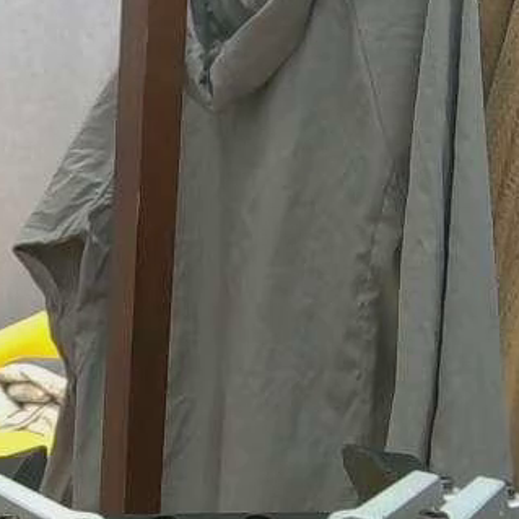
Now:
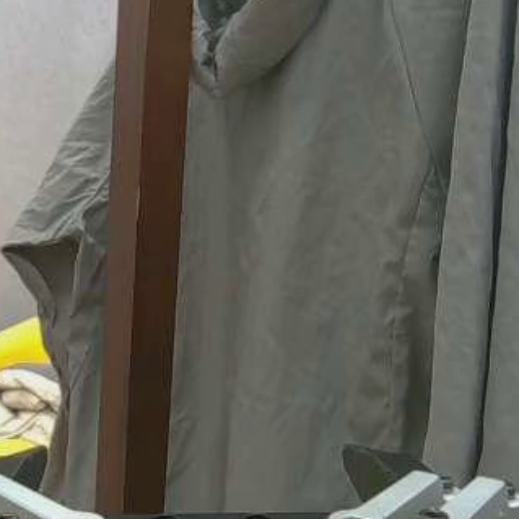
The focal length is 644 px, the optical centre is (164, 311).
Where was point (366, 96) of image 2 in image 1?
[339, 112]
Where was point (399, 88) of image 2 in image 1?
[366, 106]
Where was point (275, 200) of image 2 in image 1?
[264, 201]
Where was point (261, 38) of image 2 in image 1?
[250, 61]
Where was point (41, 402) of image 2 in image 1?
[46, 395]
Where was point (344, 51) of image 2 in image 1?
[320, 73]
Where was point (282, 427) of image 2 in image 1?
[269, 397]
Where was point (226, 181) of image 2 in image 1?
[221, 184]
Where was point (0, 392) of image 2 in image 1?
[7, 386]
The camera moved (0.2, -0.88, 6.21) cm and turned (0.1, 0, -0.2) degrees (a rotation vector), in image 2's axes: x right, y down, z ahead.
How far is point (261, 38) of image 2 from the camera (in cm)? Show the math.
Match in image 1: (250, 61)
Lens distortion: small
Corrected for the turn = (250, 61) rotated by (-0.1, 0, 0.2) degrees = (251, 63)
Disparity in y = 63 - 38 = 25 px
Pixels from centre = 63 - 311 = -248 px
Depth = (focal length * move down - pixels from centre * move ahead) / disparity = (644 * (-0.88) - (-248) * 6.21) / 25 = (-566.72 - (-1540.08)) / 25 = 973.36 / 25 = 38.9 cm
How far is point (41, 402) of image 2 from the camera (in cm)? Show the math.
Match in image 1: (46, 395)
Lens distortion: small
Corrected for the turn = (46, 395) rotated by (-0.1, 0, 0.2) degrees = (46, 396)
Disparity in y = 396 - 402 = -6 px, too small to triangulate
Estimated depth ~ 183.1 cm
